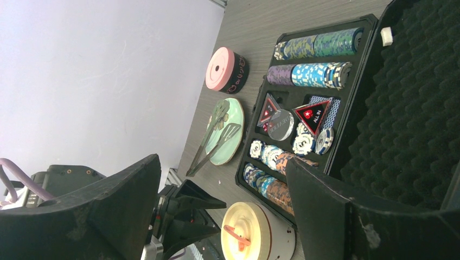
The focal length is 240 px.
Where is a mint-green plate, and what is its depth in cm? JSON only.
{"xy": [225, 151], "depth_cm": 63.4}
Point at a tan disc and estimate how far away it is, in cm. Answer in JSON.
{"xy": [244, 219], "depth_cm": 41.2}
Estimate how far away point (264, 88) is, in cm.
49.4
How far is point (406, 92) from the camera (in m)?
0.233
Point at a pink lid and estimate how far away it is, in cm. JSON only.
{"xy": [219, 70], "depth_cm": 65.5}
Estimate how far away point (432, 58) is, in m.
0.218
